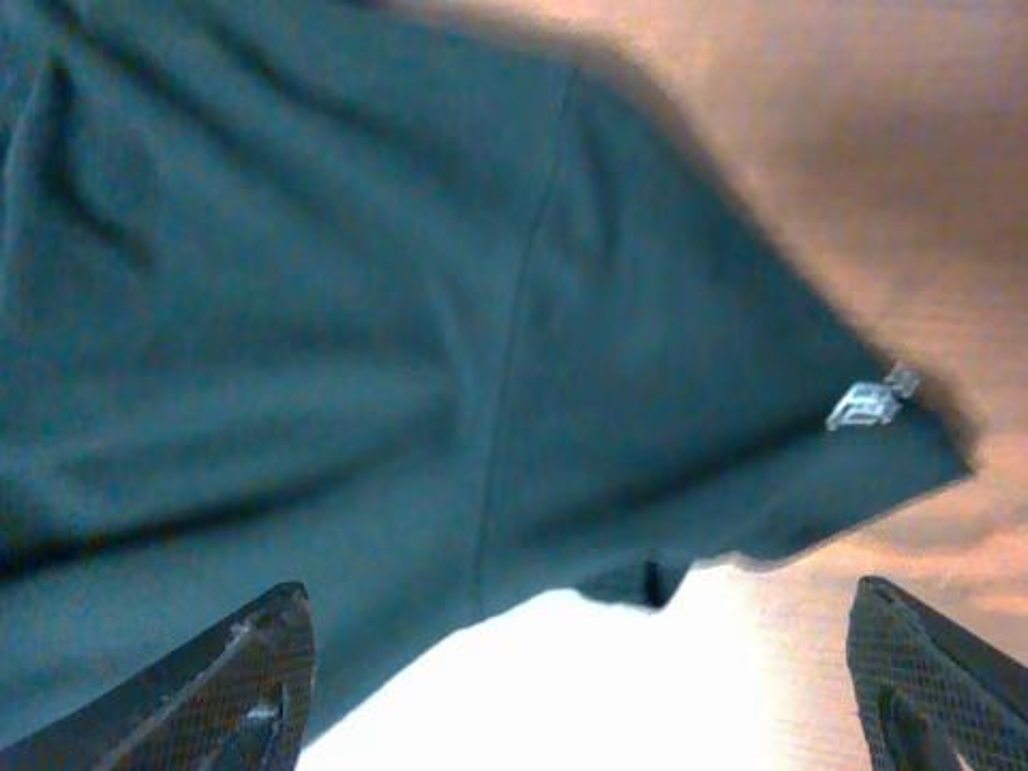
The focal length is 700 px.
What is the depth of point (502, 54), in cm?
24.9
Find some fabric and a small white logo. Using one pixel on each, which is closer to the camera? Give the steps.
Fabric: at (360, 339), depth: about 25.7 cm
Small white logo: at (870, 405), depth: about 22.1 cm
Comparison: 22.1 < 25.7
Closer: small white logo
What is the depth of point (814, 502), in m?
0.226
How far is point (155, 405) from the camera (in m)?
0.266
